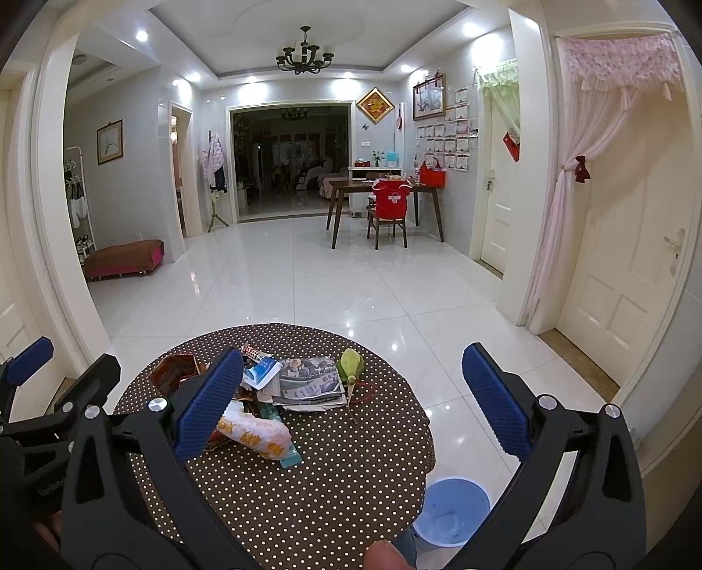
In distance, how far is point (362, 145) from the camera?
14.526 ft

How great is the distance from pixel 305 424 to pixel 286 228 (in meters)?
3.946

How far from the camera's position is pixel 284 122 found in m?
4.716

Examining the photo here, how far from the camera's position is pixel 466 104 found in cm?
244.0

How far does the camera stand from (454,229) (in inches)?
124.39

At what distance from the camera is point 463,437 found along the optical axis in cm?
97.1

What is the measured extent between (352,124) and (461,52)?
244.3 centimetres

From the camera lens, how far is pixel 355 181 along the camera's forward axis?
3.522 m

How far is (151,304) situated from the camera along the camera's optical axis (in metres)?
1.973

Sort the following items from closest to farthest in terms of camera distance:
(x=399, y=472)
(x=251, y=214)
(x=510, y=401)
(x=510, y=401) → (x=399, y=472) → (x=251, y=214)

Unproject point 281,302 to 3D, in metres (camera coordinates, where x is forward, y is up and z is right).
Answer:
(2.084, -0.234, -0.550)

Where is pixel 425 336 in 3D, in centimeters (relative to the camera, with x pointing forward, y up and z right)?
(168.6, -41.2, 48.1)

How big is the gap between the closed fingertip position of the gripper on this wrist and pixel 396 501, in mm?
281

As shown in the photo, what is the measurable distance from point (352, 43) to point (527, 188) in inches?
116.93

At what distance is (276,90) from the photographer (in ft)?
12.178

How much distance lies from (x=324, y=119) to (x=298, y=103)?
3.265ft

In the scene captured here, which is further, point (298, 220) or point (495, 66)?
point (298, 220)

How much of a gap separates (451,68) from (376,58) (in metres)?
1.337

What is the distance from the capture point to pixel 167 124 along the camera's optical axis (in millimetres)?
2471

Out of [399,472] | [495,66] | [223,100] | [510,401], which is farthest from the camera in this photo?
[223,100]

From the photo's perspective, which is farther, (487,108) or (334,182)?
(334,182)

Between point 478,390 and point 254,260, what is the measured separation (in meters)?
3.053

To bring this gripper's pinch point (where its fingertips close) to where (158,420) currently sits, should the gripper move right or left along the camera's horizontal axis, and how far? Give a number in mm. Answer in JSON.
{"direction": "left", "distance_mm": 55}

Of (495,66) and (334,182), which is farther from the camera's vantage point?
(334,182)

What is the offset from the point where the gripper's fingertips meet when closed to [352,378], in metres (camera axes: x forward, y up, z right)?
(0.306, -0.143, 0.001)

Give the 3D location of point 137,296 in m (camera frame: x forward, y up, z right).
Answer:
(2.093, -0.237, -2.145)

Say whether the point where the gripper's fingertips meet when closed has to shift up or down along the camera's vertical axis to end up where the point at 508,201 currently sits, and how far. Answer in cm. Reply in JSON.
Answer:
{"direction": "up", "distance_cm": 74.5}
